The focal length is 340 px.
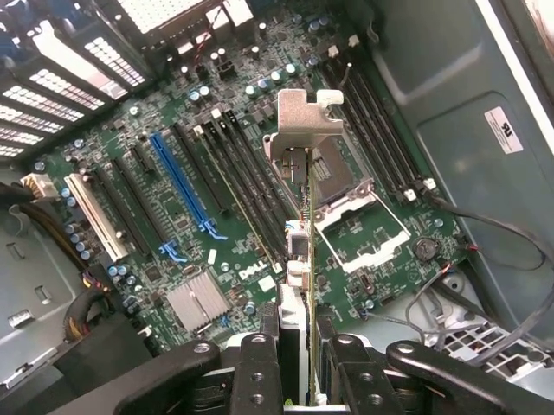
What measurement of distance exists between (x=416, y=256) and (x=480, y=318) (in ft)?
0.310

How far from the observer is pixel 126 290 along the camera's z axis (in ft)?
1.039

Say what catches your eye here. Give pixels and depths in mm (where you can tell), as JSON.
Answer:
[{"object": "gpu", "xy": [309, 251]}, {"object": "motherboard", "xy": [139, 251], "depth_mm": 306}]

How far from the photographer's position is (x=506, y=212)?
0.249 m

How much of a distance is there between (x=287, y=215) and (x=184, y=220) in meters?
0.095

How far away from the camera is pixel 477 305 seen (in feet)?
1.128

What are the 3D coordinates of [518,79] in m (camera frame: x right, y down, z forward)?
(0.122, -0.067, 0.169)

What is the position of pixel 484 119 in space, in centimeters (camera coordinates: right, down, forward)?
(13.7, -6.1, 22.2)

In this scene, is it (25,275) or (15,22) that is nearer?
(15,22)

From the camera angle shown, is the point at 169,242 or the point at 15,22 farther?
the point at 169,242

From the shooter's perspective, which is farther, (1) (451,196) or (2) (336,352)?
(1) (451,196)

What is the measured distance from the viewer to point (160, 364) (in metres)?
0.094

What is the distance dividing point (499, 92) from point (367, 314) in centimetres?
19.6

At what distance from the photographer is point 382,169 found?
0.313 m

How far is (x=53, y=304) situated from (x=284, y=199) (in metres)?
0.206

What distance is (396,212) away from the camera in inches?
12.62

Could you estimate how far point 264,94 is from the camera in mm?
311

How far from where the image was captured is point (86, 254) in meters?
0.307
